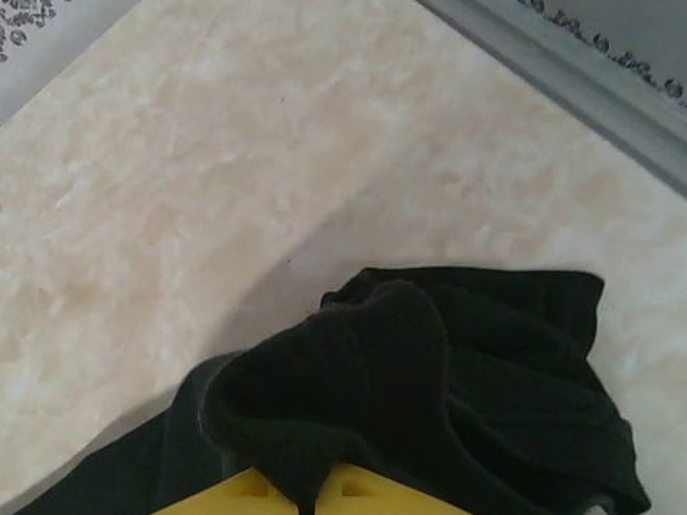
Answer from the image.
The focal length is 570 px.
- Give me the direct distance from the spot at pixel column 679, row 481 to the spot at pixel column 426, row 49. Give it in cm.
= 30.5
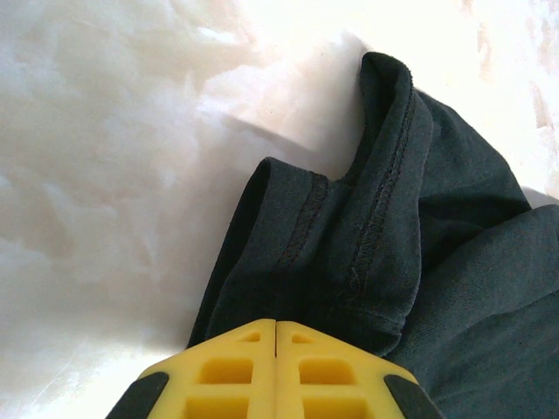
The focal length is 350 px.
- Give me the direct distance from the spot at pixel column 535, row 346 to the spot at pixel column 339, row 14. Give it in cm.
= 25.3
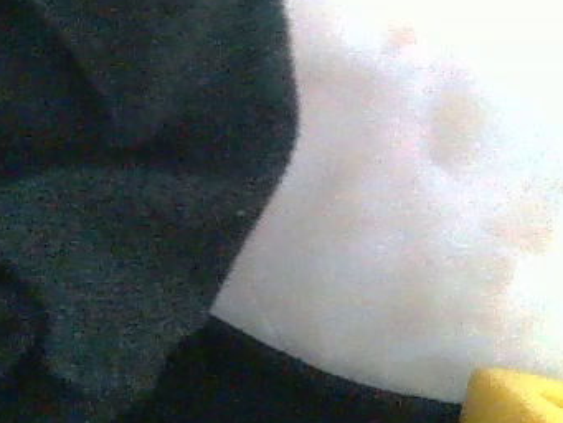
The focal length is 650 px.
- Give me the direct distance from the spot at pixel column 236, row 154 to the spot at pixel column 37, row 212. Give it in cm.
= 2.7
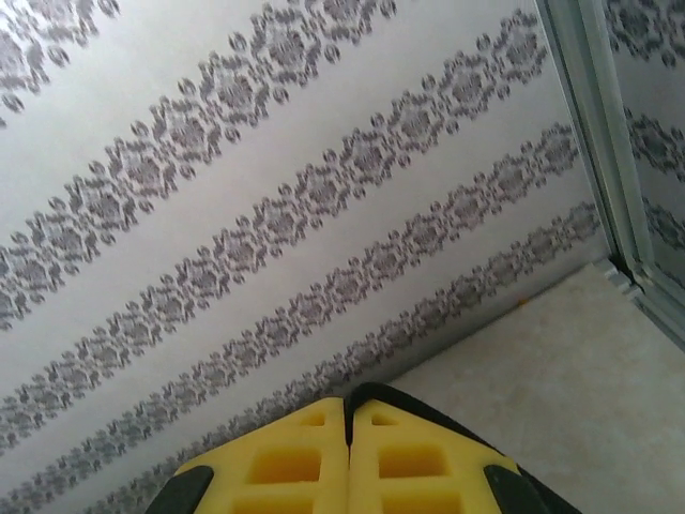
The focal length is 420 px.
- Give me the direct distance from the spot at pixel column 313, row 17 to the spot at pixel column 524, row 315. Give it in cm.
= 47.6
